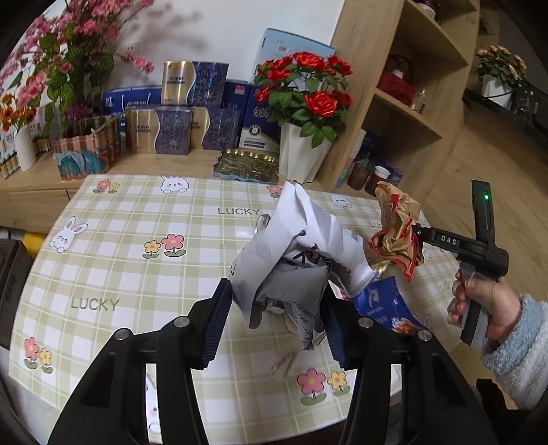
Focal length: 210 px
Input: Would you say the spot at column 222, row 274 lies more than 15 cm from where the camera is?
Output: yes
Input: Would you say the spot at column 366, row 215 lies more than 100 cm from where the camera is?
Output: no
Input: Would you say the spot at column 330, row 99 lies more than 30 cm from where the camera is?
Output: yes
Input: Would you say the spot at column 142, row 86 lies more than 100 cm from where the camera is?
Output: no
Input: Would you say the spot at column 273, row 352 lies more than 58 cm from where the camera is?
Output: no
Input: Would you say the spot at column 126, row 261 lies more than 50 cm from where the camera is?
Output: no
